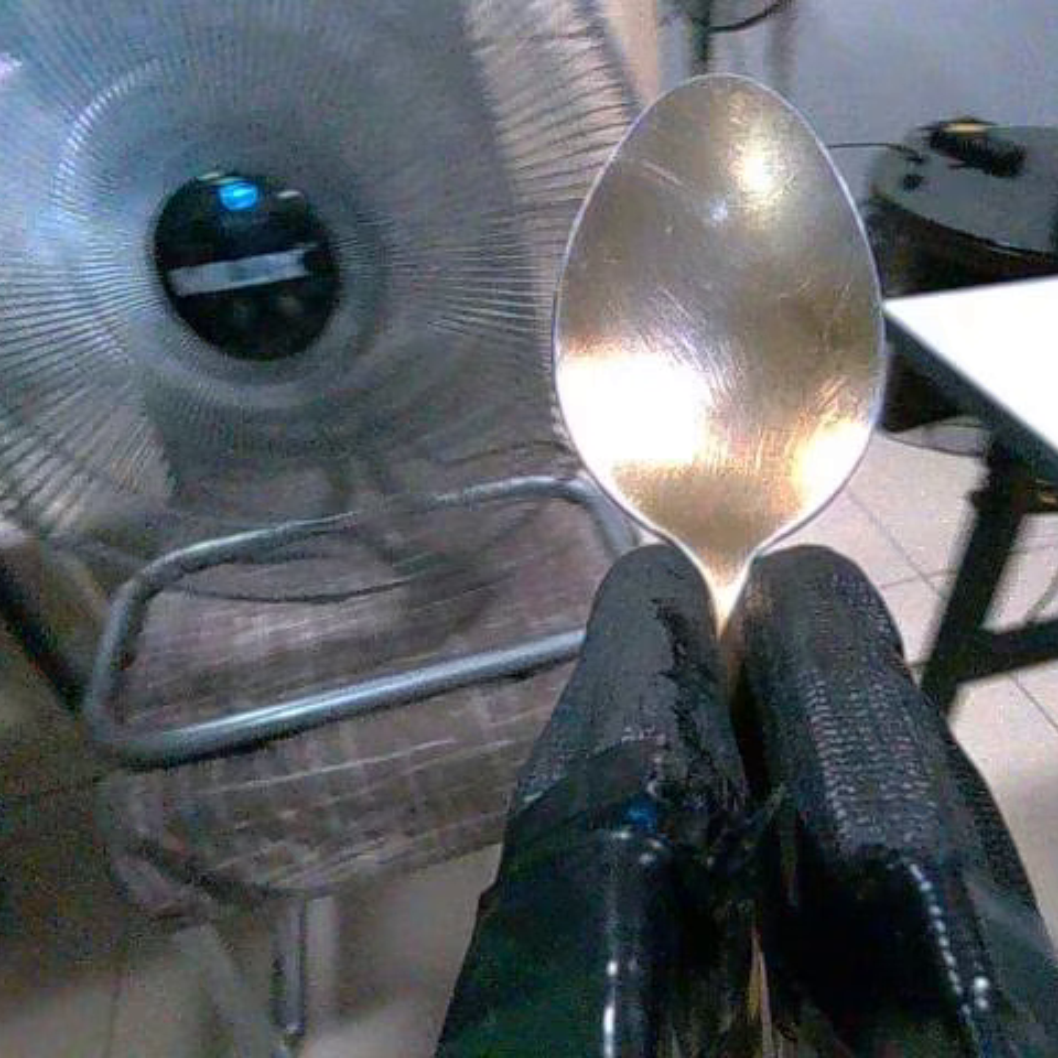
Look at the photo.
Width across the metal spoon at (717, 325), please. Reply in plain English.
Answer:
I'd estimate 4.5 cm.
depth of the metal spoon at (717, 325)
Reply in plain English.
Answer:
Close to 11.2 cm.
